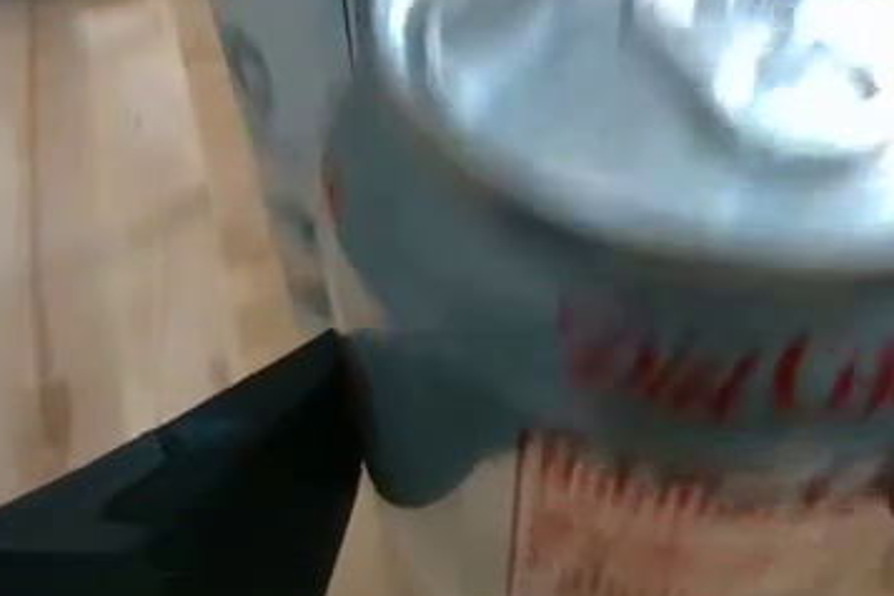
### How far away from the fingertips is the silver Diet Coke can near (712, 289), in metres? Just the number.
0.054

